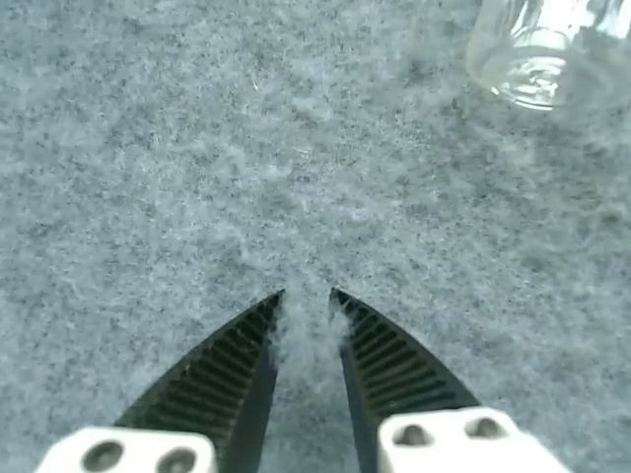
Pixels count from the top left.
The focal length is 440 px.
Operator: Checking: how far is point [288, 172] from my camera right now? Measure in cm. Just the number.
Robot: 13.8
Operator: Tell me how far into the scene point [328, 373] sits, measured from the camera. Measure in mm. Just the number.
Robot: 129
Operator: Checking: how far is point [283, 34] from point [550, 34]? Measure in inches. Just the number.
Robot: 3.2
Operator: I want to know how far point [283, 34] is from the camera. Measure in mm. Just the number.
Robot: 141
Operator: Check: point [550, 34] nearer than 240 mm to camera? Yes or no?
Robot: Yes.
